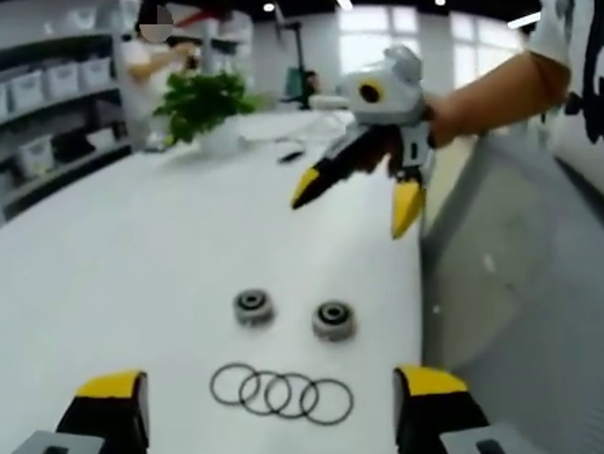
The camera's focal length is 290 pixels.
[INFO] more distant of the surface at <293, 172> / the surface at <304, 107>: surface at <304, 107>
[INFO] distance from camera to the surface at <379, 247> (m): 0.394
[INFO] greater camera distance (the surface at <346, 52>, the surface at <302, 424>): surface at <346, 52>
